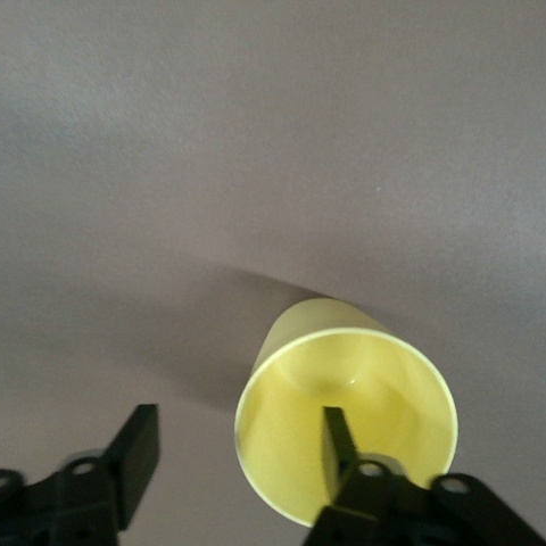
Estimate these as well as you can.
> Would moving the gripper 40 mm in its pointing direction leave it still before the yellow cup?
yep
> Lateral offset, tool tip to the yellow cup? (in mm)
right by 41 mm
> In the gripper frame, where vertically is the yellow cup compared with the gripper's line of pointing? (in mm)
up by 17 mm
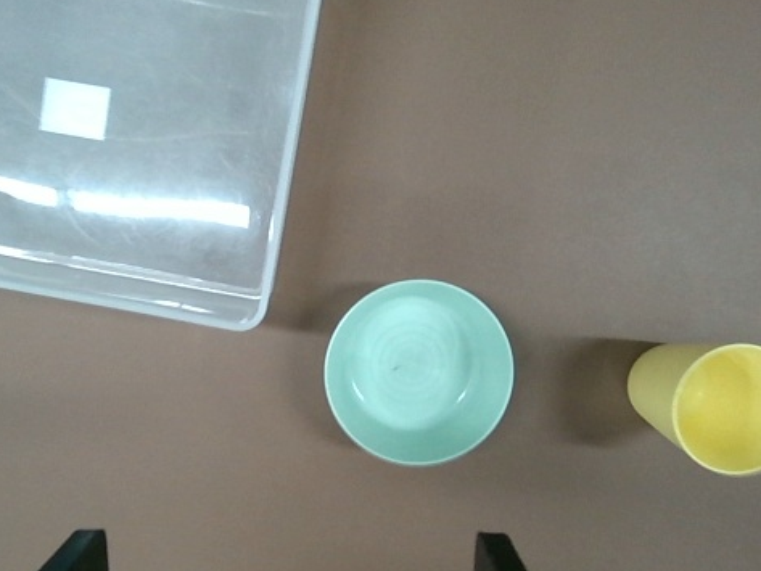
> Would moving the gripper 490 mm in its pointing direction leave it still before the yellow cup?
nope
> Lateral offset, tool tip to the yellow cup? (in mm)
right by 271 mm
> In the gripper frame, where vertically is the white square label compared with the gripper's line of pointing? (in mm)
up by 193 mm
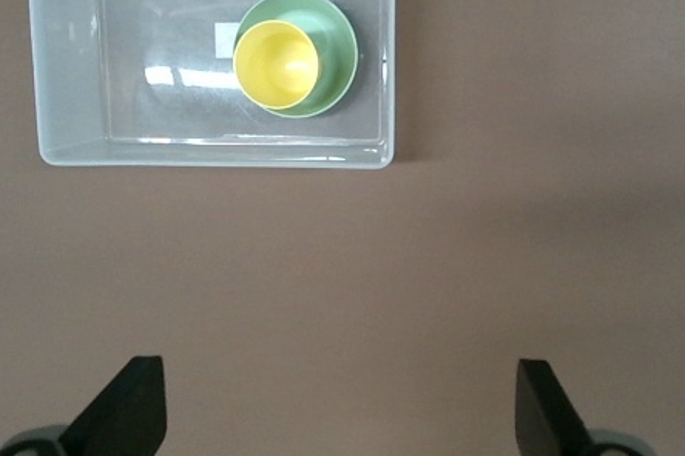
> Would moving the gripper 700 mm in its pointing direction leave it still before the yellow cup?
nope
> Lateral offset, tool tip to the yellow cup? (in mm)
left by 84 mm
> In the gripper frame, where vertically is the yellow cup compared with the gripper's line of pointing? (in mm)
up by 129 mm
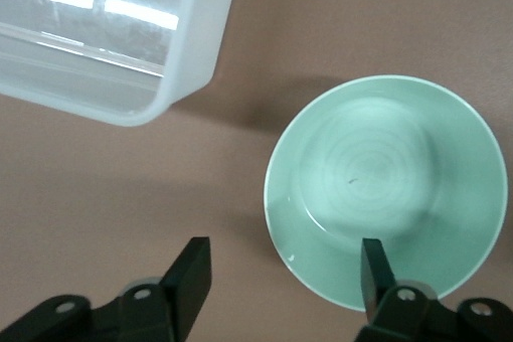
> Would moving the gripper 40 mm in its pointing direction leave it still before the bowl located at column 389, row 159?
yep
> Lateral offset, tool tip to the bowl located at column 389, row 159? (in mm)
right by 58 mm
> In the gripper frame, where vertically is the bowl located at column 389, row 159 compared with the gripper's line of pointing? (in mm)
up by 35 mm
